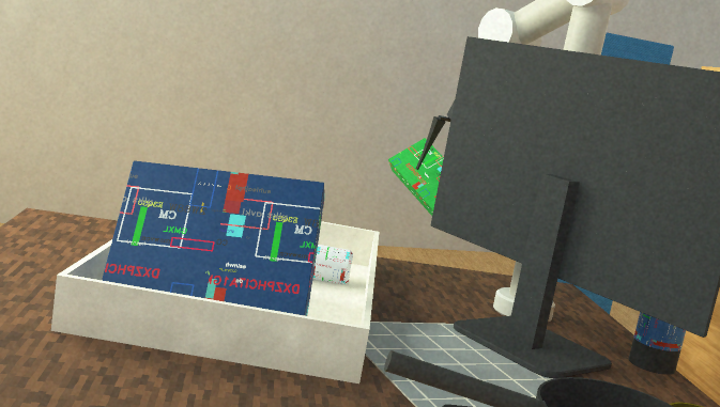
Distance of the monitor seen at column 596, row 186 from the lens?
1.22 m

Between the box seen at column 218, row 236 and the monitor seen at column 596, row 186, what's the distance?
0.56 m

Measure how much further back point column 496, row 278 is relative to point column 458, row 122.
0.28 m

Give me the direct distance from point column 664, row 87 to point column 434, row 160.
0.62 m

